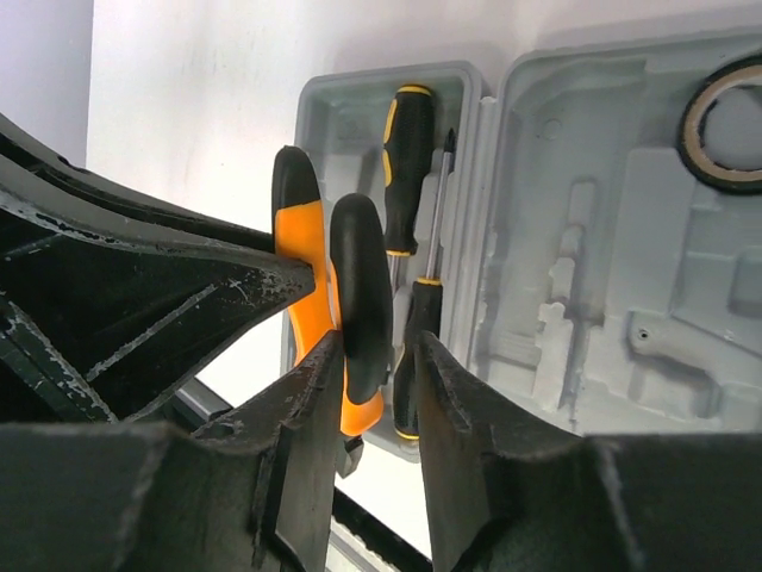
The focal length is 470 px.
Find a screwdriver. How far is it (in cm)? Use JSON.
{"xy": [408, 134], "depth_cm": 22.8}
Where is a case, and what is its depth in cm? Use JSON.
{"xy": [601, 274], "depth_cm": 19.1}
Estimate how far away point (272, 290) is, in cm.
16.3
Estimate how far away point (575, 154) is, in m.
0.20
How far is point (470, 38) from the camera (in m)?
0.23
